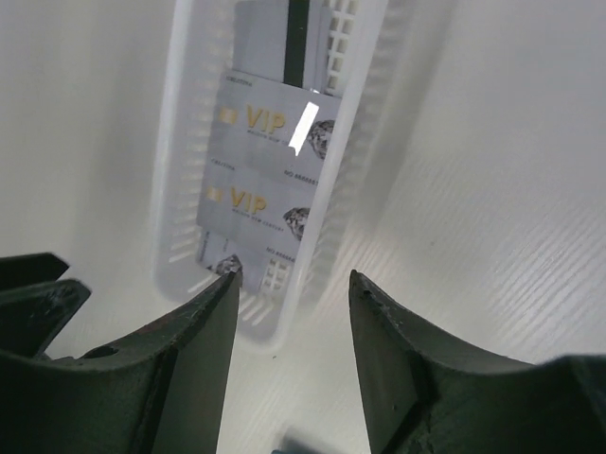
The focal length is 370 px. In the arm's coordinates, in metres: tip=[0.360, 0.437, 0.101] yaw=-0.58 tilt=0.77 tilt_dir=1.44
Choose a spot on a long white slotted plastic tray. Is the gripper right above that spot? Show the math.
Long white slotted plastic tray: pixel (203, 23)
Spot straight below the gripper: (347, 239)
Gap right in the image ≈ -0.094 m
Gap up in the image ≈ 0.129 m
Image right, in the arm's axes = (cos(yaw), sin(yaw)) = (cos(-0.58), sin(-0.58)) = (0.836, -0.548)
Image up, in the arm's axes = (-sin(yaw), cos(yaw)) = (0.548, 0.836)
Move = gap right × image right + gap up × image up = -0.094 × (0.836, -0.548) + 0.129 × (0.548, 0.836) = (-0.008, 0.159) m
Target = tip + move = (0.360, 0.437) + (-0.008, 0.159) = (0.352, 0.596) m
Length of the move = √((-0.008)² + 0.159²) = 0.159 m
Lined up (within 0.02 m)? 0.159 ≥ 0.02, so no
